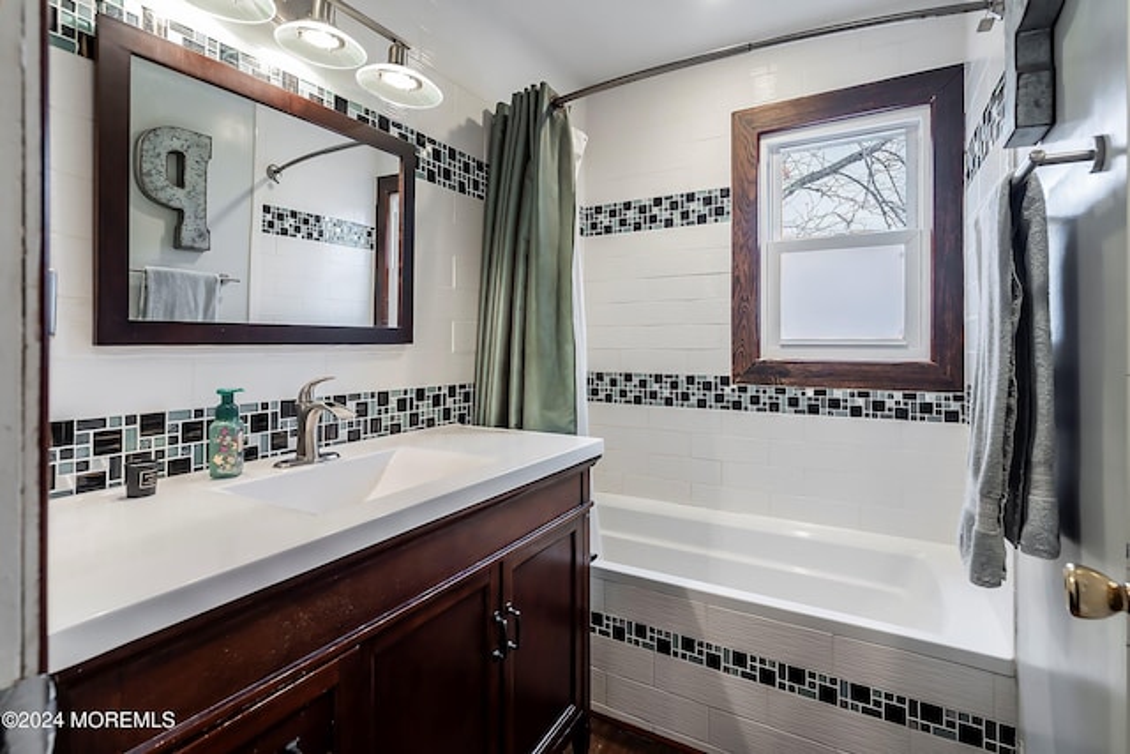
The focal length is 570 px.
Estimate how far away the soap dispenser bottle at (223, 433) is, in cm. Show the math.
Opposite edges: (225, 388), (225, 479)
True size ~ 19.4 cm
Size in pixels = 479 - 388 = 91 px
Distance = focal length * true size / size in pixels = 570 * 19.4 / 91 = 121.5 cm
